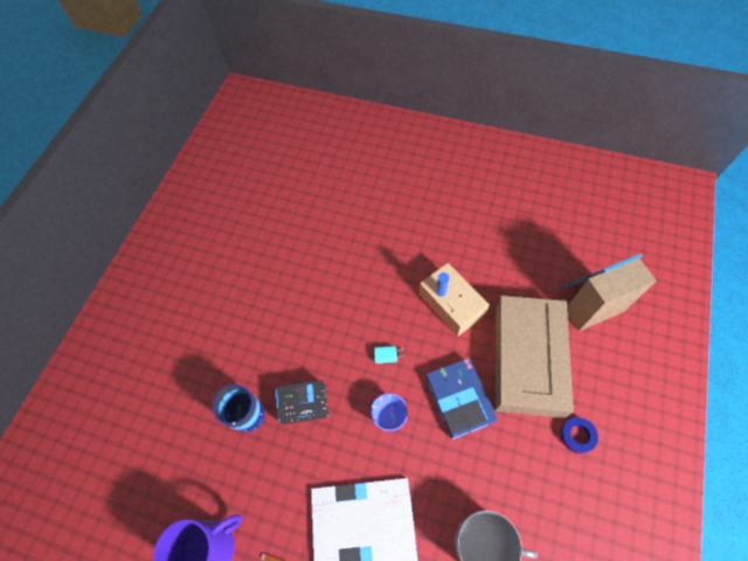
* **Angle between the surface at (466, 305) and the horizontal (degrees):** 0 deg
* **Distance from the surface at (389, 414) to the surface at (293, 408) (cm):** 16.5 centimeters
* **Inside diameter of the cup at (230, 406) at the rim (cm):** 5.9 centimeters
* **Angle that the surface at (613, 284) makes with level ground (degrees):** 0 deg
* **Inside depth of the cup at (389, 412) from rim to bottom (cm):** 3.9 centimeters
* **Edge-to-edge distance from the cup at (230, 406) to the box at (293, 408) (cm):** 2.7 centimeters
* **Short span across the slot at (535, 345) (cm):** 4.9 centimeters
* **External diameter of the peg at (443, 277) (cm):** 2.0 centimeters
